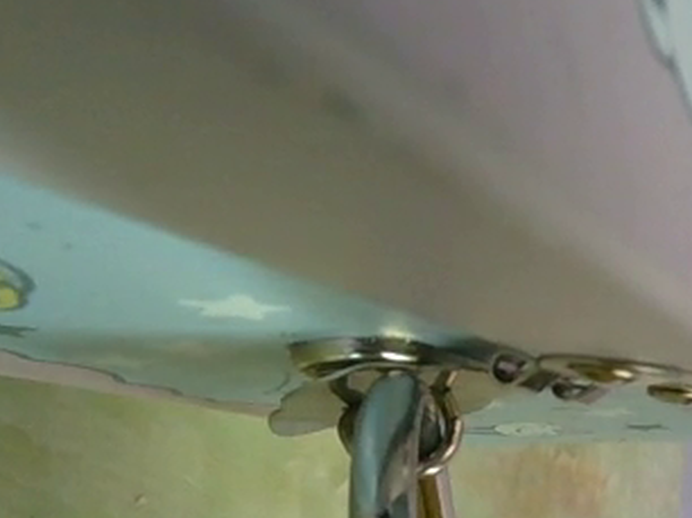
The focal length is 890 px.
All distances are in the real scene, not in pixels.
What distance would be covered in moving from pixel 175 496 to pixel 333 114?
0.11 m

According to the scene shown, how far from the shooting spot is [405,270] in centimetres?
5.0

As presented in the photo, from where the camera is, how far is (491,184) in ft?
0.15

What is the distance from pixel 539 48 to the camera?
0.05 meters

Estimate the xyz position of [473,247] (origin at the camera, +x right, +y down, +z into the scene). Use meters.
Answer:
(0.007, -0.001, 0.049)

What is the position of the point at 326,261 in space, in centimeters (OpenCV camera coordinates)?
(-0.1, 0.0, 4.8)

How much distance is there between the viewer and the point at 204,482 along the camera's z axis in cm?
14.6

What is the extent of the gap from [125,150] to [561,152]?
0.02 meters

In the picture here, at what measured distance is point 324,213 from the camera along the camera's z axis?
44mm

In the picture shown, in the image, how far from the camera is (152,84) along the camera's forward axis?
37mm

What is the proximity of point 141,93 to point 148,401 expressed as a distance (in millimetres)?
105

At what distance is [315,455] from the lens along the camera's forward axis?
0.574 feet

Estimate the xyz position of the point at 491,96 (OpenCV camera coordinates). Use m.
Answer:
(0.007, -0.008, 0.044)

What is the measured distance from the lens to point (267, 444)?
0.530ft

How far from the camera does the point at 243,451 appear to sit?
0.509 ft
